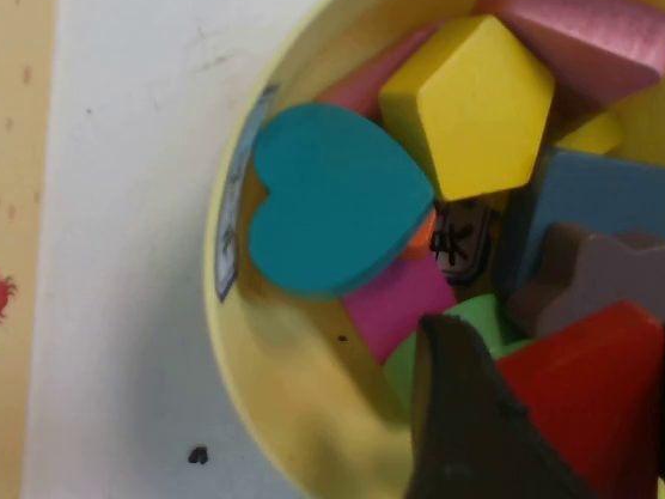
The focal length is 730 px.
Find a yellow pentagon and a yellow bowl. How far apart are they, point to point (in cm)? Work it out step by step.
Yellow pentagon: pixel (465, 107), depth: about 13.5 cm
Yellow bowl: pixel (311, 396), depth: about 15.4 cm
Offset in the image plane: about 6.5 cm
Depth offset = 15.4 - 13.5 = 1.9 cm
Distance = sqrt(offset in the image plane^2 + depth offset^2) = sqrt(6.5^2 + 1.9^2) = 6.8 cm
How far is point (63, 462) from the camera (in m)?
0.169
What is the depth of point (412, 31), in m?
0.147
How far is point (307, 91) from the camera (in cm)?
14.6
